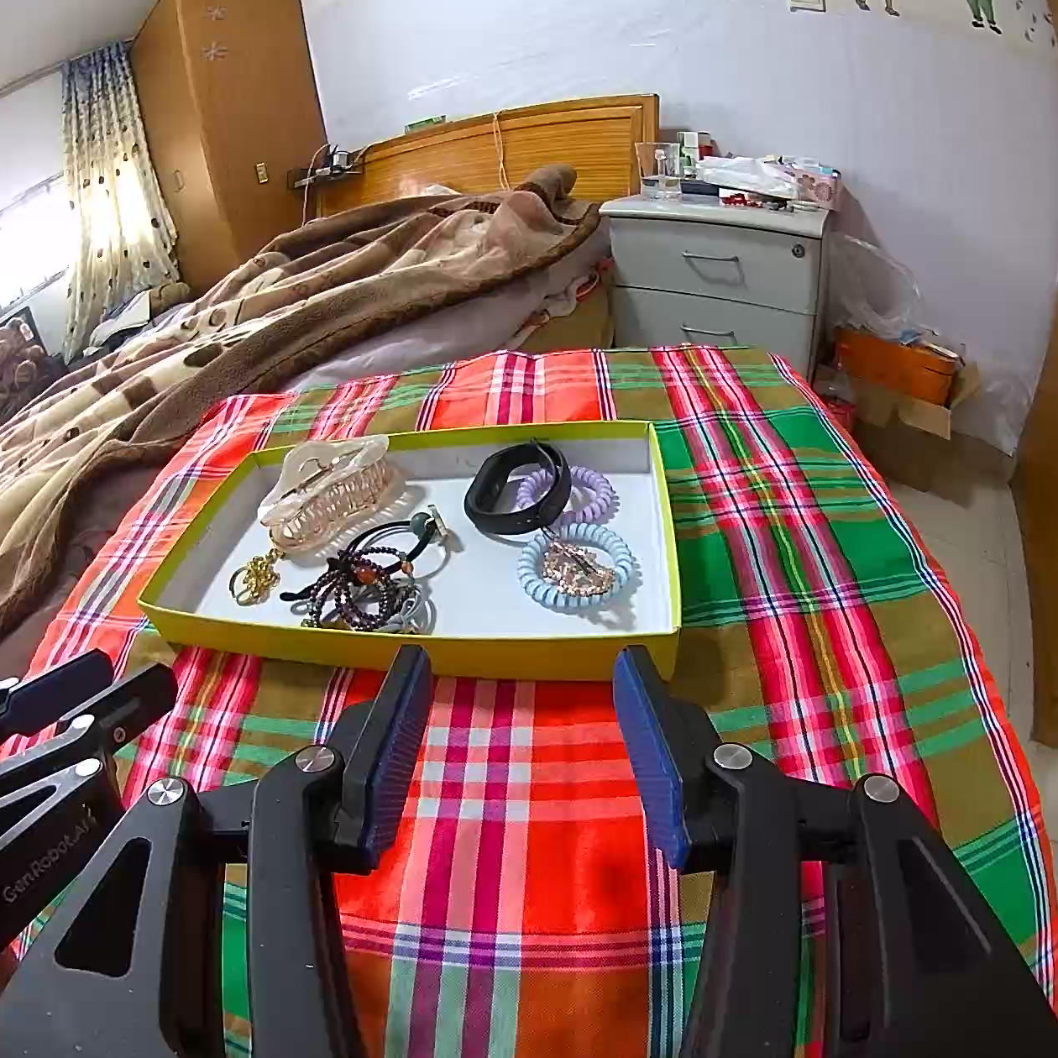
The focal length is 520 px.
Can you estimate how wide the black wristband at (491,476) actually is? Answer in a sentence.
I'd say 5.8 centimeters.
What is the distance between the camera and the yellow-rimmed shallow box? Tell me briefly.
Close to 24.2 centimeters.
